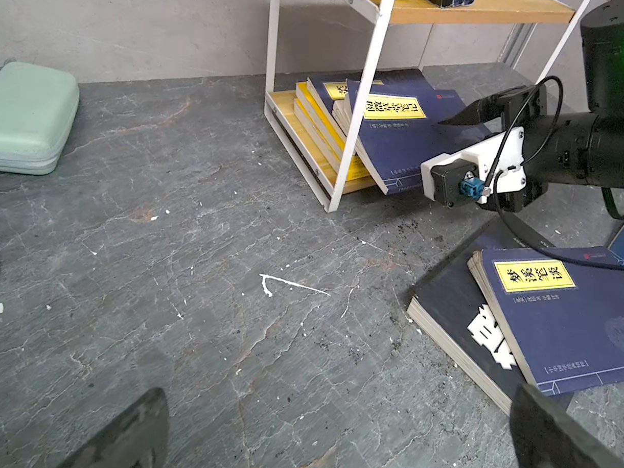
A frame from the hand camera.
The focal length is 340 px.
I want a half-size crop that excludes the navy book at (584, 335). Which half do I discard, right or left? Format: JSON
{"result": "right"}
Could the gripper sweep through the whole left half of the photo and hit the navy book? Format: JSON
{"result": "no"}
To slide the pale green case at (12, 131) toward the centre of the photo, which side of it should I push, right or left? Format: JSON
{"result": "left"}
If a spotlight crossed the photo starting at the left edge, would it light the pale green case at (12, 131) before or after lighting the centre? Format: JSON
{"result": "before"}
